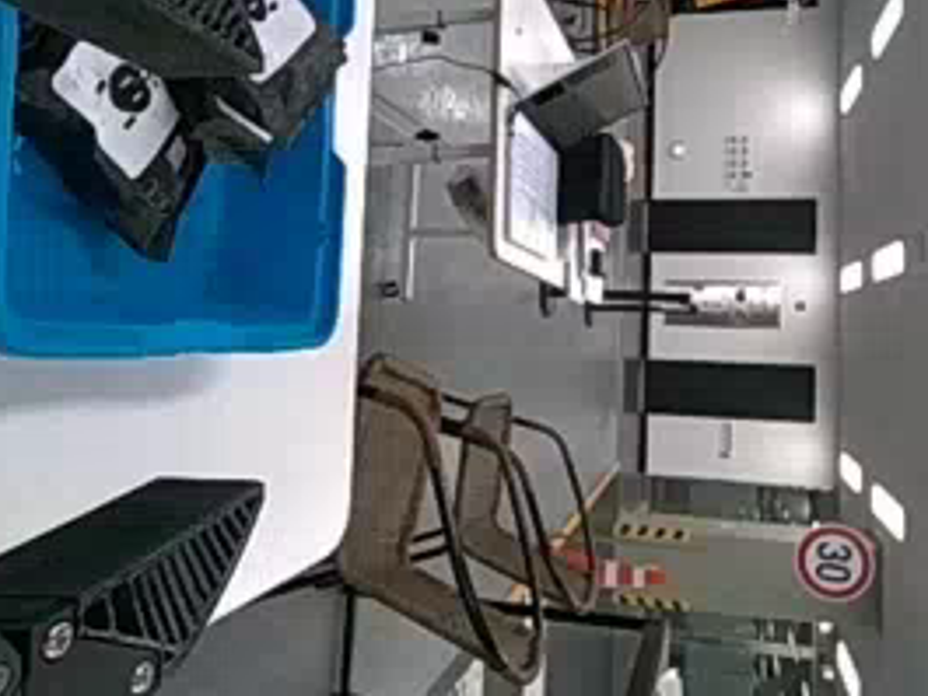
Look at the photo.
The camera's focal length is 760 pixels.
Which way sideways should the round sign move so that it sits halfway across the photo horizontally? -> left
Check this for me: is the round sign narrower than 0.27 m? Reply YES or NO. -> NO.
